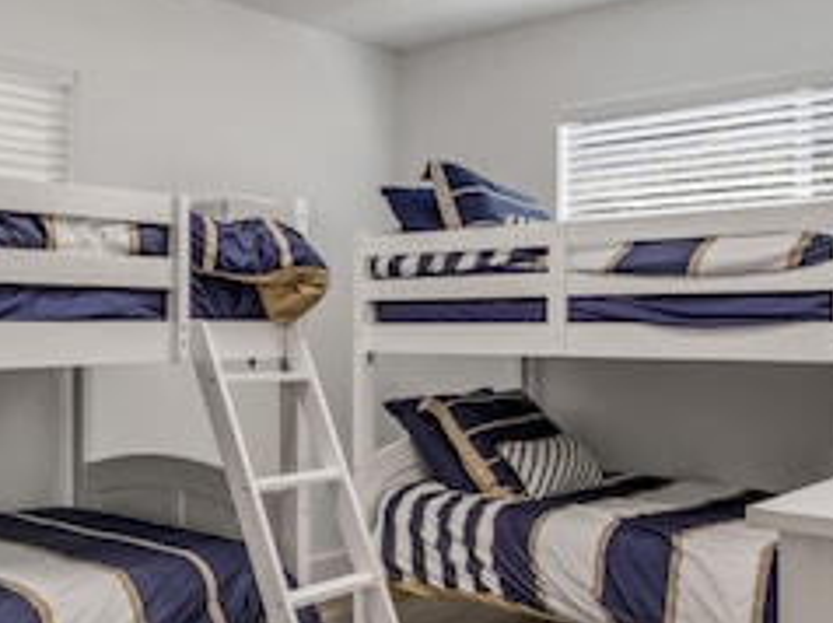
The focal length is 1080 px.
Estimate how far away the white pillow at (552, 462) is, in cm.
350.6
